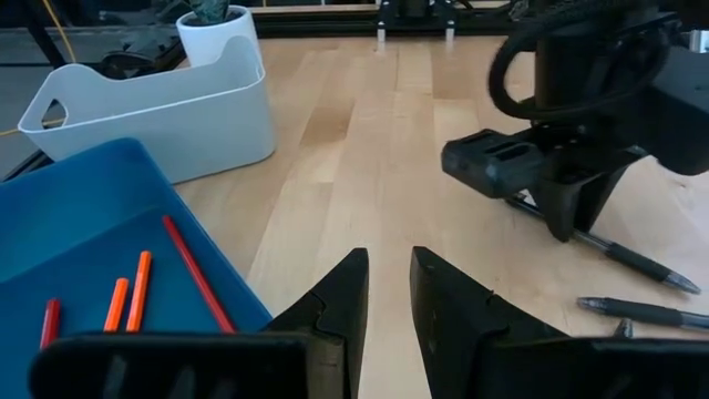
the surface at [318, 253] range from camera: 0.273 m
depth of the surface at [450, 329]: 0.071 m
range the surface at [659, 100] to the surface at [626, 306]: 0.126 m
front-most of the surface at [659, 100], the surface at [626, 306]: the surface at [659, 100]
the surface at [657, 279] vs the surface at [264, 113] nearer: the surface at [657, 279]
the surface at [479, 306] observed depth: 0.068 m
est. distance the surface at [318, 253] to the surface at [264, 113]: 0.143 m
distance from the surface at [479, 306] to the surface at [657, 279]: 0.249 m
